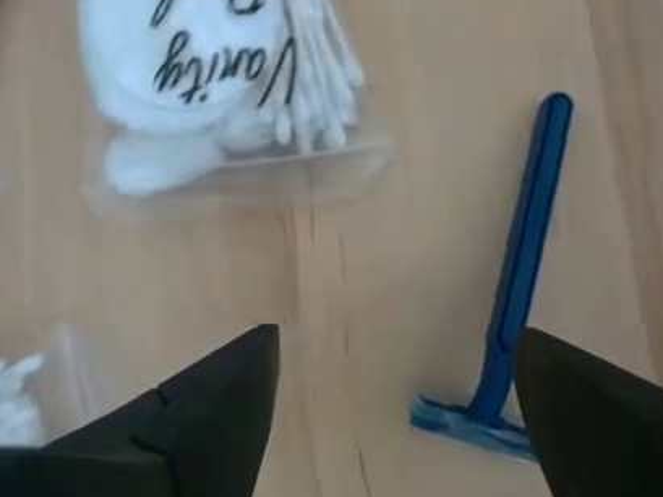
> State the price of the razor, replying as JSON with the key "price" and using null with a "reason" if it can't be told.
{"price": null, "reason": "The photo does not show what the razor cost."}
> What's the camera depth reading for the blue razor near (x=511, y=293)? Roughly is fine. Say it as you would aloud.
one hundred fifty-seven millimetres
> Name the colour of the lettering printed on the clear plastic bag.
Black
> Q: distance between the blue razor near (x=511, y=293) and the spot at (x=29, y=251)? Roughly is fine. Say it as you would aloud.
one hundred fifty-five millimetres
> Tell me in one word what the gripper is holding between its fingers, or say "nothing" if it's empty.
Nothing
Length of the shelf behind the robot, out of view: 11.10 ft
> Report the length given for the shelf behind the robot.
The shelf behind the robot is 11.10 ft long.
